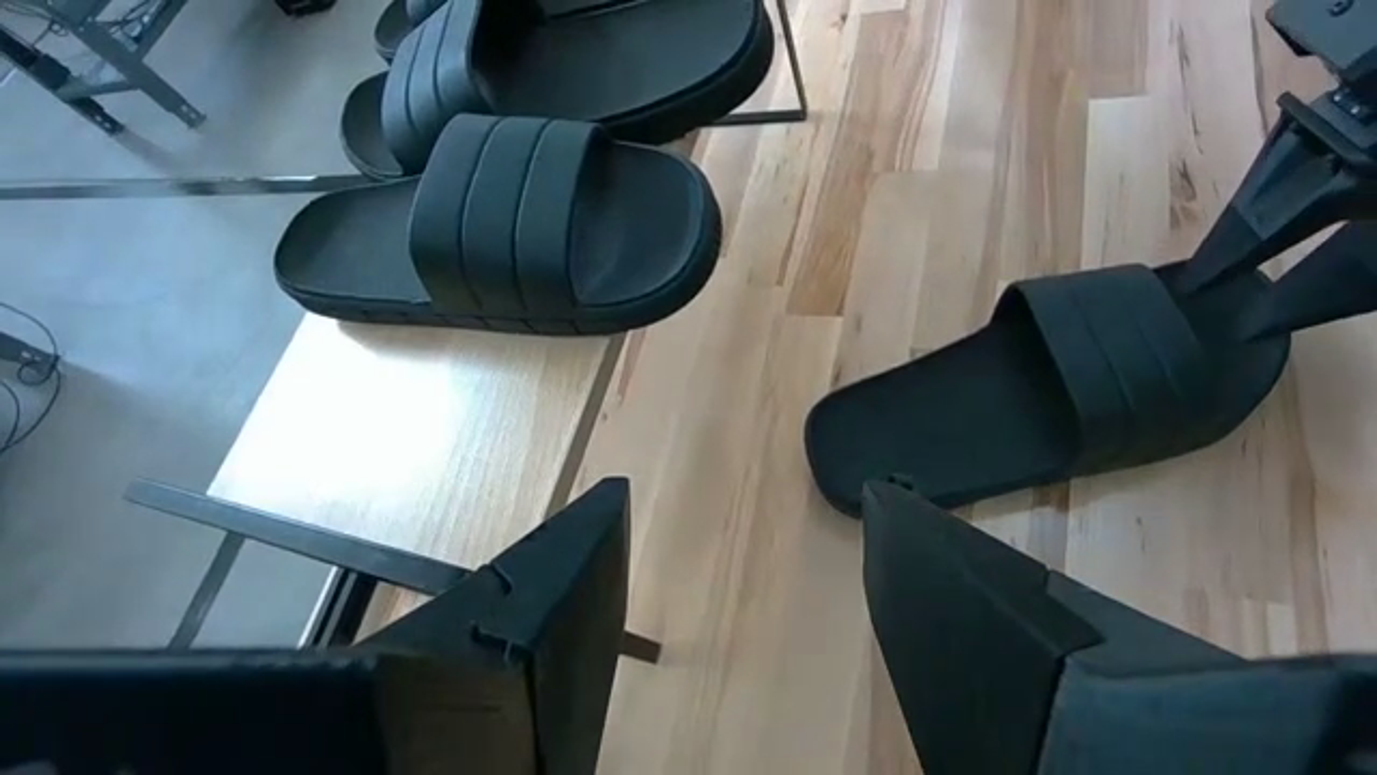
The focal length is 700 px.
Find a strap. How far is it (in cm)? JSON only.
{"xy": [1106, 315], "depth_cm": 33.3}
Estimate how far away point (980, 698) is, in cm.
7.0
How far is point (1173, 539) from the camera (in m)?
0.337
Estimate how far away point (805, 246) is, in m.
0.492
